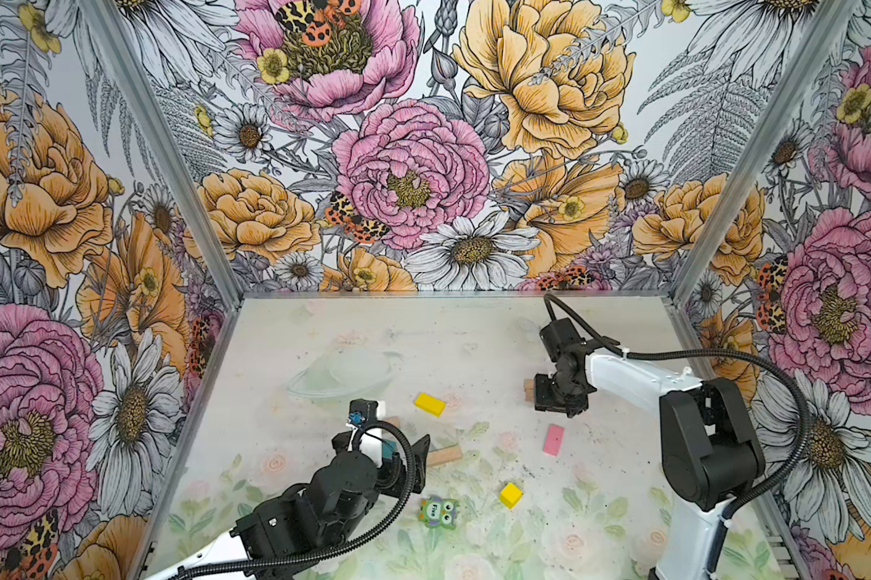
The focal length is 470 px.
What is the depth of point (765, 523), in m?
0.88
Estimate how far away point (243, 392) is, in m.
1.05
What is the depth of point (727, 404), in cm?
53.9
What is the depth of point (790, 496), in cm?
89.8
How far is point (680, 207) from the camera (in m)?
1.09
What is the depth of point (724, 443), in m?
0.55
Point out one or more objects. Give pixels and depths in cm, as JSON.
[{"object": "green owl toy", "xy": [435, 511], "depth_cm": 86.0}, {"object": "yellow cube block", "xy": [511, 494], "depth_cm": 87.6}, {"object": "yellow rectangular block", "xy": [424, 401], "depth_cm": 102.7}, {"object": "pink rectangular block", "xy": [552, 442], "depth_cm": 96.4}]
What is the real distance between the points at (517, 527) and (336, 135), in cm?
84.2
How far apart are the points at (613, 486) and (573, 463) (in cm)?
8.9
